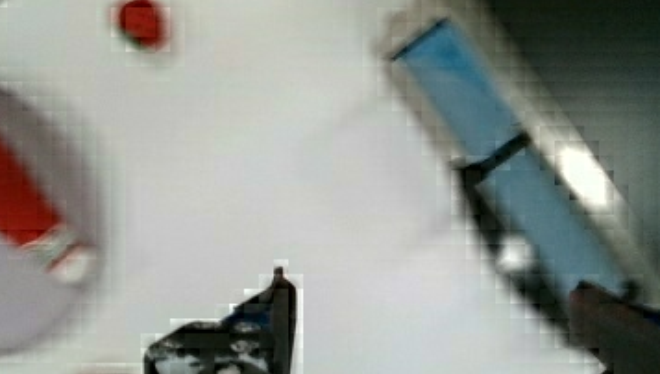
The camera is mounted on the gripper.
the spot at pixel 287,226 observed depth (centimeters) = 48.6
range to the spot at pixel 207,265 (centimeters) = 48.4
distance from the spot at pixel 422,261 to the spot at pixel 387,84 (centimeters) = 15.6
the spot at pixel 235,256 z distance from camera (centimeters) = 48.5
the spot at pixel 387,84 z-depth (centimeters) = 49.6
the spot at pixel 422,261 distance from lens (centimeters) = 48.5
